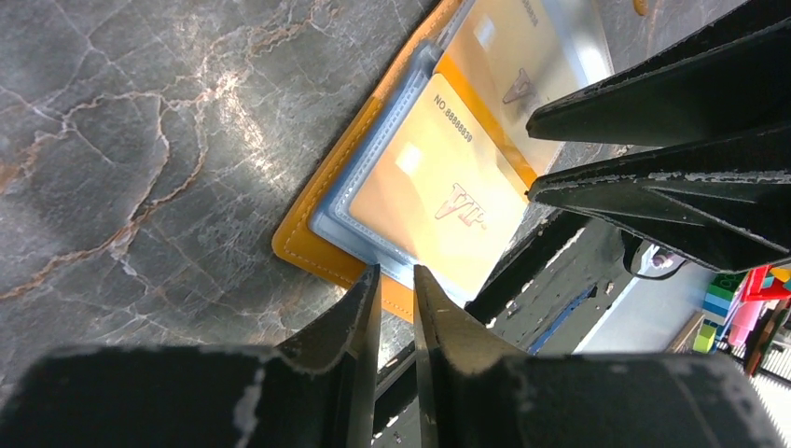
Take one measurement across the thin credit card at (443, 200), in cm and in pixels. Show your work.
True size ~ 5.4 cm
Edges: (409, 253), (487, 135)
Size in the image = sqrt((487 - 409)**2 + (253 - 135)**2) = 141 px
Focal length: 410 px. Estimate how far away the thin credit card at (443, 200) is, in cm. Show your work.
Distance = focal length * true size / size in the image = 410 * 5.4 / 141 = 15.7 cm
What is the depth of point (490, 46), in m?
0.140
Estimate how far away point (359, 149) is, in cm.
12.5
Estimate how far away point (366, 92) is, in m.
0.128
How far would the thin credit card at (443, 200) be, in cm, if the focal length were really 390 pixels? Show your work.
Distance = focal length * true size / size in the image = 390 * 5.4 / 141 = 14.9 cm
